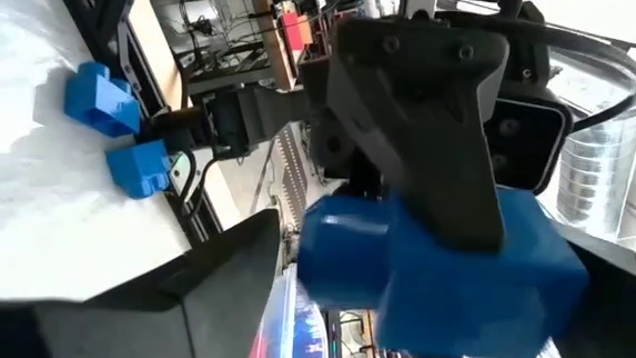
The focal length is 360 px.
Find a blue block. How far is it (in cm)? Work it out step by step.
Position in the image: (100, 100)
Edge pixels: (92, 127), (117, 79)
Size in pixels = √((117 − 92)² + (127 − 79)²) = 54 px
Actual size ≈ 5.5 cm
Distance = focal length × actual size / size in pixels = 360 × 5.5 / 54 = 36.7 cm
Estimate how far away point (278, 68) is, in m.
1.490
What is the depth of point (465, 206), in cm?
8.3
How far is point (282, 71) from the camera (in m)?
1.493
